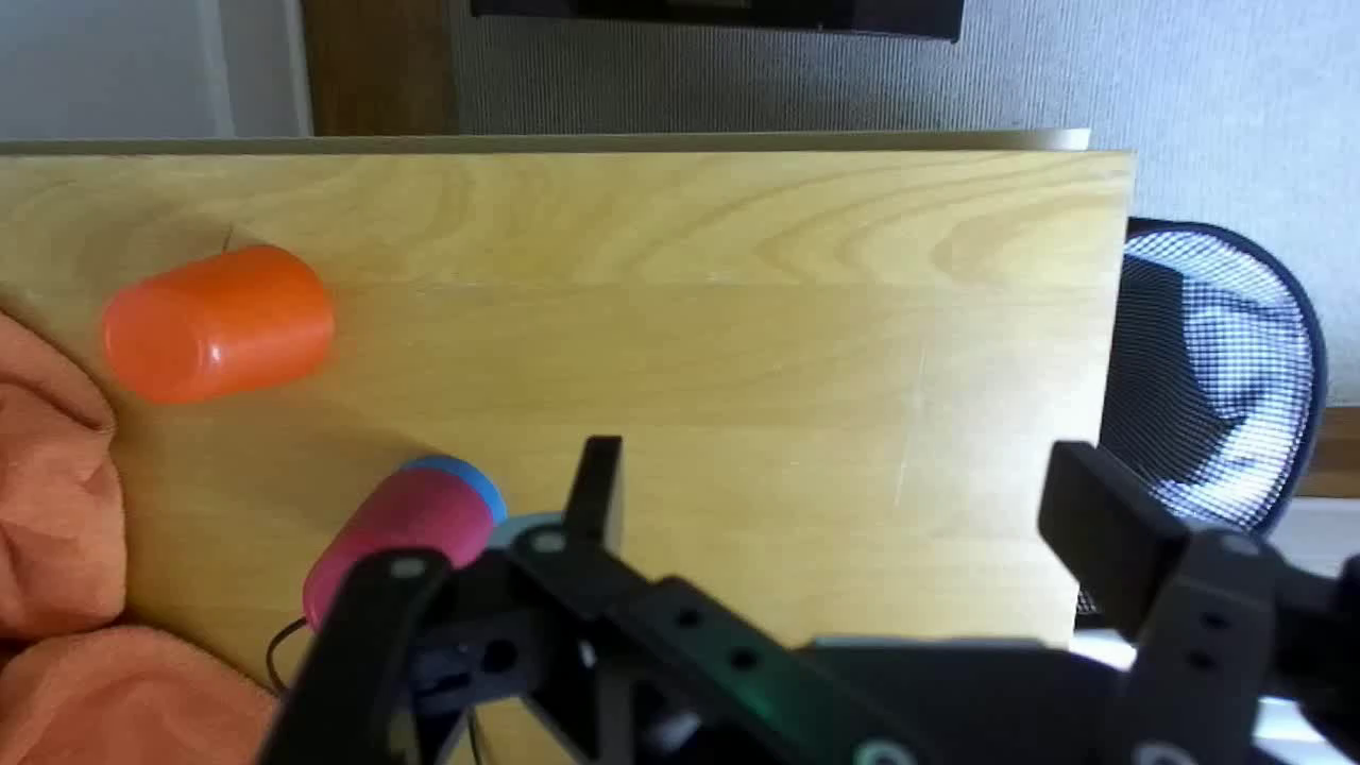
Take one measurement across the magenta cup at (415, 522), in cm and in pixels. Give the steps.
Physical span ≈ 10.9 cm
Edges: (309, 571), (495, 486)
Span in pixels = √((495 - 309)² + (571 - 486)²) = 205 px
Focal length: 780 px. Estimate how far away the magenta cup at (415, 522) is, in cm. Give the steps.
Depth = focal length × physical span / span in pixels = 780 × 10.9 / 205 = 41.5 cm
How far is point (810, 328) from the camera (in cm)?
41.3
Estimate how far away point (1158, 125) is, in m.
1.101
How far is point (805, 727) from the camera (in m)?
0.072
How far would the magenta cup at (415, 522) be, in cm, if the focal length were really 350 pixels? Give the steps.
Depth = focal length × physical span / span in pixels = 350 × 10.9 / 205 = 18.6 cm
